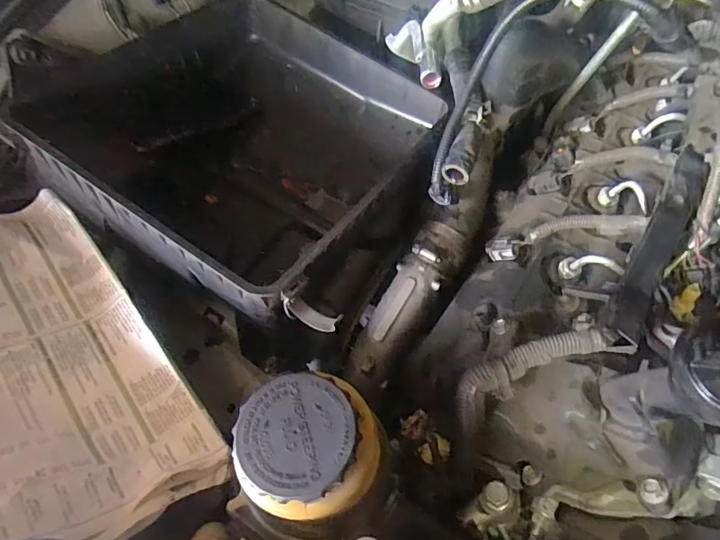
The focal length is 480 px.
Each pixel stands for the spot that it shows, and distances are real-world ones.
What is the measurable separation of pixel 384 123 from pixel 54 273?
14.60 inches

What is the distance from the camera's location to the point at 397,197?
22.01 inches

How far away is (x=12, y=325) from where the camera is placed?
15.67 inches

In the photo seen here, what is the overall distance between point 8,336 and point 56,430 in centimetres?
9.5

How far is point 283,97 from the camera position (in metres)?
0.61

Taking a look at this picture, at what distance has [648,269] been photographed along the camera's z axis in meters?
0.36

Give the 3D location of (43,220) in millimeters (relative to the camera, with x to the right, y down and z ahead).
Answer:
(-293, -46, 466)

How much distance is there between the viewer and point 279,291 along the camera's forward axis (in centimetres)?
36.7

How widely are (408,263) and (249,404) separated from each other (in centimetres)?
26.1

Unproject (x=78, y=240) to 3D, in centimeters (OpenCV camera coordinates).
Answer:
(-25.7, -2.7, 45.7)

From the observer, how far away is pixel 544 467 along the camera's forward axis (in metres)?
0.33

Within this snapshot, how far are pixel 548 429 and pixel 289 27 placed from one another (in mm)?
531

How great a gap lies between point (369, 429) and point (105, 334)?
0.850ft

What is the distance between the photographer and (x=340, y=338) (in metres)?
0.55

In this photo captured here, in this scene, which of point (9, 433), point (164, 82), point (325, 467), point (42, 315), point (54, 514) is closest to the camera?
point (325, 467)

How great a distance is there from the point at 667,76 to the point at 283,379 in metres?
0.56

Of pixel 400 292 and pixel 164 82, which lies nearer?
pixel 400 292

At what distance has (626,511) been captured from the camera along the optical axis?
325mm

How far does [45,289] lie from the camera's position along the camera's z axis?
16.90 inches

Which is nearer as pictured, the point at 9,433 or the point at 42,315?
the point at 9,433

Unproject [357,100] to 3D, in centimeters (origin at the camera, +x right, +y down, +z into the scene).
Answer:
(-0.2, -20.4, 58.8)

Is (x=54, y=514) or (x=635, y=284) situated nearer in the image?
(x=54, y=514)

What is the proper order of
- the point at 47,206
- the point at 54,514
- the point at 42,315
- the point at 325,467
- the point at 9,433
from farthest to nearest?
the point at 47,206, the point at 42,315, the point at 9,433, the point at 54,514, the point at 325,467
